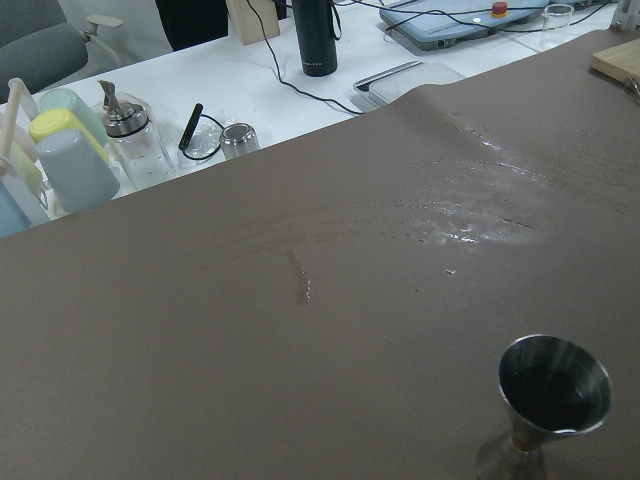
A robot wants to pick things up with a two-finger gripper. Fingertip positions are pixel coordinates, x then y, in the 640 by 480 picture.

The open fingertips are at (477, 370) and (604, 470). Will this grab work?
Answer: Yes

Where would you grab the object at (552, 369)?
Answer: [[473, 373], [619, 448]]

